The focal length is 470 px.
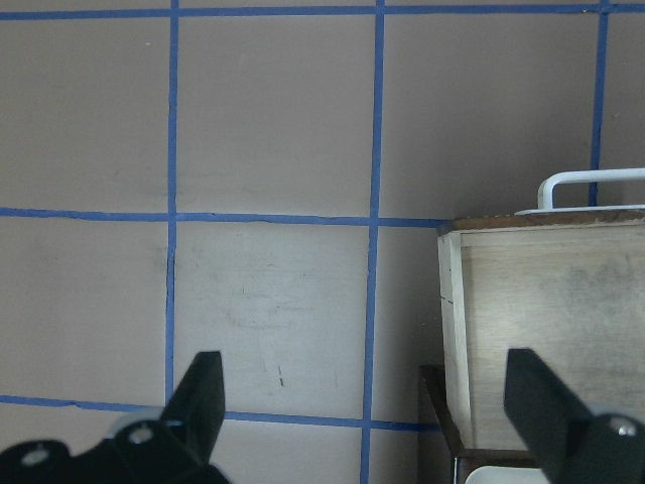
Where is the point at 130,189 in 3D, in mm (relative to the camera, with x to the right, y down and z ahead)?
(-239, -61, 562)

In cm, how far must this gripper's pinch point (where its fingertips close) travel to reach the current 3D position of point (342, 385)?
41.1

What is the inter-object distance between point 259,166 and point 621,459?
496 millimetres

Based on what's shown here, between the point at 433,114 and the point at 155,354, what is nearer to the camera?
the point at 433,114

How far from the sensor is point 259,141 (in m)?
0.546

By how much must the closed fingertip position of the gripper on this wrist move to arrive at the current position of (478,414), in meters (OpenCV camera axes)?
(0.117, 0.113, 0.249)

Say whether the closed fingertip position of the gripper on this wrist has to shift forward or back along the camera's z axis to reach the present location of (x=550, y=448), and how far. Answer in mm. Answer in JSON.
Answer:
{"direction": "back", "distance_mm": 46}

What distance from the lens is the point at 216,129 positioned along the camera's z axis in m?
0.550

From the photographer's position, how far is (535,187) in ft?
1.712

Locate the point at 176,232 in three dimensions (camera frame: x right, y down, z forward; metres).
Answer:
(-0.182, -0.010, 0.559)

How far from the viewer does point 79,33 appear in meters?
0.558

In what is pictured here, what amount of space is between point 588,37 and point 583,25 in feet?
0.047

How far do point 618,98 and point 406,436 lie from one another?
444 millimetres

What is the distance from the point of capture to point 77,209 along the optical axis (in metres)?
0.568

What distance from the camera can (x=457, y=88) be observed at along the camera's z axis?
1.722 feet

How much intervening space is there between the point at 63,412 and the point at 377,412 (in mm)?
386

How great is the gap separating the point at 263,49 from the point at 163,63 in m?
0.119

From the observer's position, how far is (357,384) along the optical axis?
0.547m

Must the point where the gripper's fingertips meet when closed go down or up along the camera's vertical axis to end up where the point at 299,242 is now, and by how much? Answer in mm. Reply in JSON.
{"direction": "up", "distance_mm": 36}

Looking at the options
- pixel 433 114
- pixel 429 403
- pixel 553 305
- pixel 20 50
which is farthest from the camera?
pixel 20 50

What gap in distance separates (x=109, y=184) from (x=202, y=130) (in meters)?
0.130

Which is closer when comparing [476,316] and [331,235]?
[476,316]

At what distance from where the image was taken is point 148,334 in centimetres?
56.7

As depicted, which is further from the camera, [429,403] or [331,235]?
[331,235]

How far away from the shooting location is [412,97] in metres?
0.529

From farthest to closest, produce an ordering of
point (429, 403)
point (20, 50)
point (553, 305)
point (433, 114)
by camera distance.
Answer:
point (20, 50) → point (433, 114) → point (429, 403) → point (553, 305)

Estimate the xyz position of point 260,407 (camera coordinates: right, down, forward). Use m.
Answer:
(-0.083, 0.198, 0.558)
